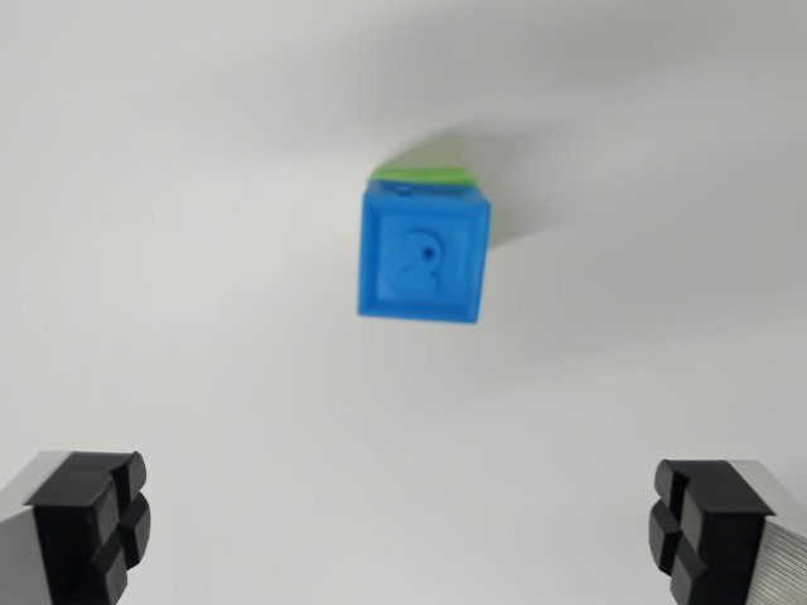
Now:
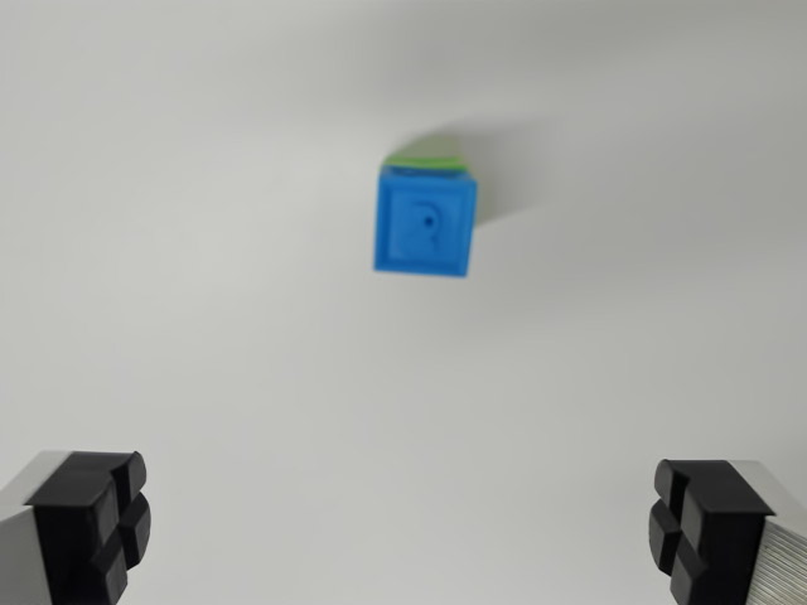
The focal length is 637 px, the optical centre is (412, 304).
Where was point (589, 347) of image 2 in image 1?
[621, 394]
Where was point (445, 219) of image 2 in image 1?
[450, 251]
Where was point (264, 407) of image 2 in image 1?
[231, 466]
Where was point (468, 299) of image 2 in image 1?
[475, 338]
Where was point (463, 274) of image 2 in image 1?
[472, 321]
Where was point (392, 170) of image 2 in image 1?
[382, 187]
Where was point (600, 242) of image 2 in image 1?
[636, 270]
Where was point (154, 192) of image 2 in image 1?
[93, 211]
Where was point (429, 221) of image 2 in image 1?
[429, 253]
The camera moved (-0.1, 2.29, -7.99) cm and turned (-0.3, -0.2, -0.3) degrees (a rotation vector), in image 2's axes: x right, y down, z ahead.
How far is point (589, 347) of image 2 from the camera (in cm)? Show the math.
Match in image 1: (621, 394)
Lens distortion: small
Corrected for the turn = (621, 394) rotated by (0.3, 0.2, 0.3) degrees = (623, 392)
Disparity in y = 392 - 347 = 45 px
Pixels from centre = 392 - 304 = 88 px
Depth = (focal length * move down - pixels from centre * move ahead) / disparity = (637 * 2.29 - 88 * (-7.99)) / 45 = (1458.73 - (-703.12)) / 45 = 2161.85 / 45 = 48.0 cm
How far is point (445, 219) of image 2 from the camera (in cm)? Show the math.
Match in image 1: (450, 251)
Lens distortion: small
Corrected for the turn = (450, 251) rotated by (0.3, 0.2, 0.3) degrees = (453, 248)
Disparity in y = 248 - 219 = 29 px
Pixels from centre = 248 - 304 = -56 px
Depth = (focal length * move down - pixels from centre * move ahead) / disparity = (637 * 2.29 - (-56) * (-7.99)) / 29 = (1458.73 - 447.44) / 29 = 1011.29 / 29 = 34.9 cm
